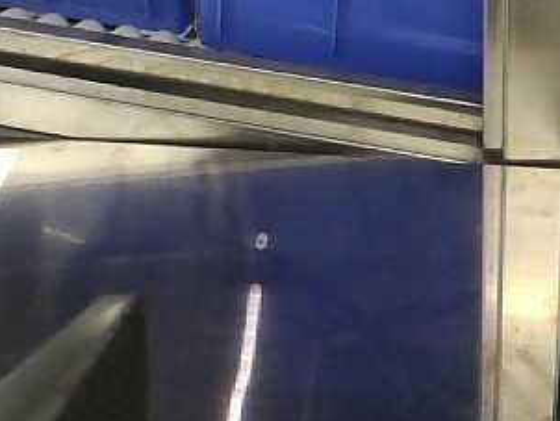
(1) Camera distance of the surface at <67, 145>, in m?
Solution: About 0.742 m.
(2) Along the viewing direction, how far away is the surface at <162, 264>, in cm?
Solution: About 59.4 cm.
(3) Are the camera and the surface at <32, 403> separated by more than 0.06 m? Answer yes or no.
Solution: Yes.
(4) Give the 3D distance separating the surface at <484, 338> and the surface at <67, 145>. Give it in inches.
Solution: About 15.2 in.
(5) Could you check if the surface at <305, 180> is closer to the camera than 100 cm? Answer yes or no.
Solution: Yes.
